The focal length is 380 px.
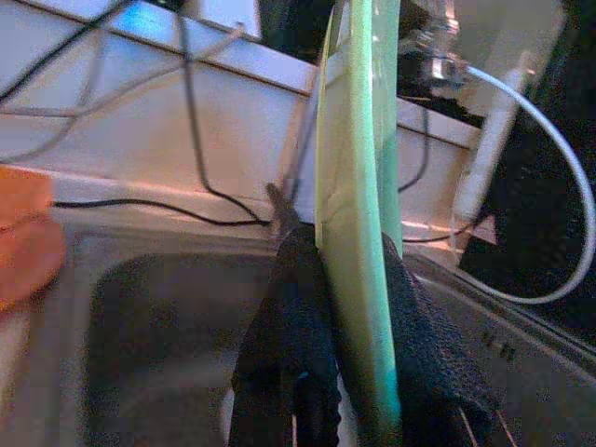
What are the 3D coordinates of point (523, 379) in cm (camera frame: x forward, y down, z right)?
(44.9, 18.4, 26.2)

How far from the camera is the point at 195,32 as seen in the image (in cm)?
41.1

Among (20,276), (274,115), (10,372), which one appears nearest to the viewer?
(10,372)

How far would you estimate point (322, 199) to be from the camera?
0.258 ft

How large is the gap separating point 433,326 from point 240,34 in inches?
17.17

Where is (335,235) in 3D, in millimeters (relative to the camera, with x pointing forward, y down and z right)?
(71, 2, 6)

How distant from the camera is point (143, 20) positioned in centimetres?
38.9

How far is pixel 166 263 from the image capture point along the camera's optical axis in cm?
41.5

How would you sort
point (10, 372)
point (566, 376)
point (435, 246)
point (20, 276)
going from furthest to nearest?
1. point (435, 246)
2. point (566, 376)
3. point (20, 276)
4. point (10, 372)

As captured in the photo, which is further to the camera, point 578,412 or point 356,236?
point 578,412

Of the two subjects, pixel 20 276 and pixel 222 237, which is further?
pixel 222 237

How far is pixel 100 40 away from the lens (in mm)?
389

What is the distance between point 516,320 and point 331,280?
1.656 feet

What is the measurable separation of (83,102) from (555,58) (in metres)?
0.61

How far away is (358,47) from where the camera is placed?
0.07 metres

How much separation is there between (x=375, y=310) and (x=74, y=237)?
0.39 metres

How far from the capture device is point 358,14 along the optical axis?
0.230ft

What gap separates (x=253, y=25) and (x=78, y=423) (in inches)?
15.82

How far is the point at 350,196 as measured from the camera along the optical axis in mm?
65

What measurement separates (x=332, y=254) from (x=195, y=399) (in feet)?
1.40

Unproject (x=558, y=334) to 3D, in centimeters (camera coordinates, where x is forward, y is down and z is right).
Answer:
(46.1, 13.4, 31.1)

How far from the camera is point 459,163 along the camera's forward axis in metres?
0.70

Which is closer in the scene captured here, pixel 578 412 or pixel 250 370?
pixel 250 370
